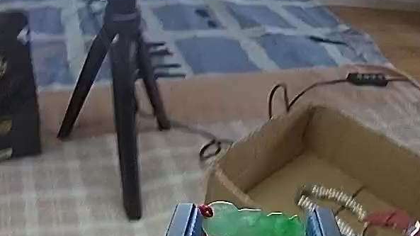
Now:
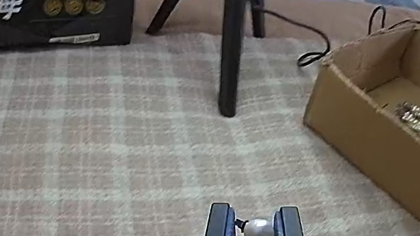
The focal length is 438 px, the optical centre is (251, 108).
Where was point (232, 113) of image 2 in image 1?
[138, 216]
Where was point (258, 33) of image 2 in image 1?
[163, 125]
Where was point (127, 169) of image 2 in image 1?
out of view
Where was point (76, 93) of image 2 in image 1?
out of view
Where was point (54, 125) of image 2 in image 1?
out of view
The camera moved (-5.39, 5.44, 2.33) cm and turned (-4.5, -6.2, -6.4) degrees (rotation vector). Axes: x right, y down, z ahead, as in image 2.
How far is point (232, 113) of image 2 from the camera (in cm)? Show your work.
Same point in image 1: (138, 216)
Lens distortion: too large to triangulate
Estimated depth ≈ 36.1 cm
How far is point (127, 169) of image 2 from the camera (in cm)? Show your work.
Same point in image 1: out of view, so can't triangulate
Estimated depth ≈ 29.0 cm
